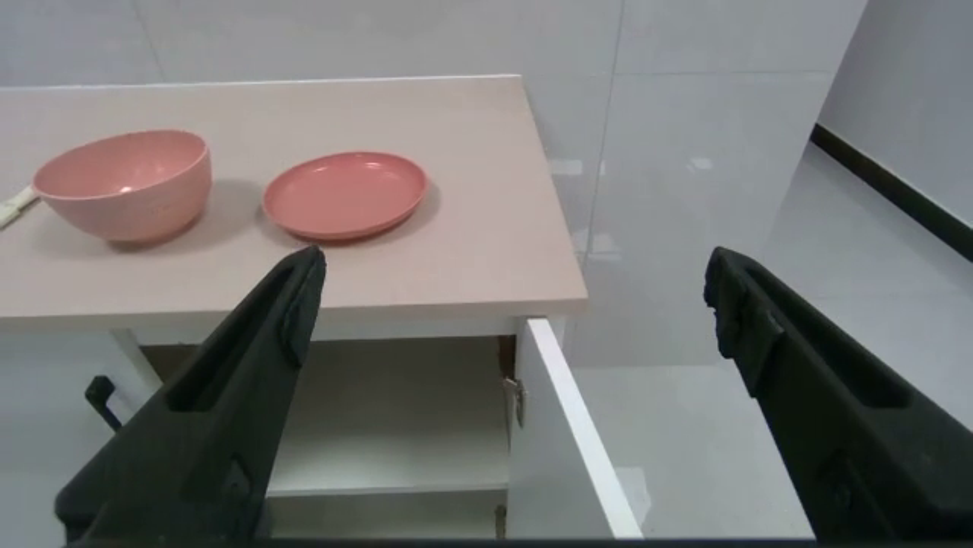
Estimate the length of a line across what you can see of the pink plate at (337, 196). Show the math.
Actual span ≈ 16.4 cm
Edges: (265, 196), (423, 196)
Apparent span = 423 - 265 = 158 px
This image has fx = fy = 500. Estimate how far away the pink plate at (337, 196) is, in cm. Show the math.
Distance = focal length * actual span / apparent span = 500 * 16.4 / 158 = 51.9 cm
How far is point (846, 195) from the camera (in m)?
1.71
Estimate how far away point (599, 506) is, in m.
0.30
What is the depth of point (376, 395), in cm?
76.1
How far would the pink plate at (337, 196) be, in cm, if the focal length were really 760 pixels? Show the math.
Distance = focal length * actual span / apparent span = 760 * 16.4 / 158 = 78.9 cm
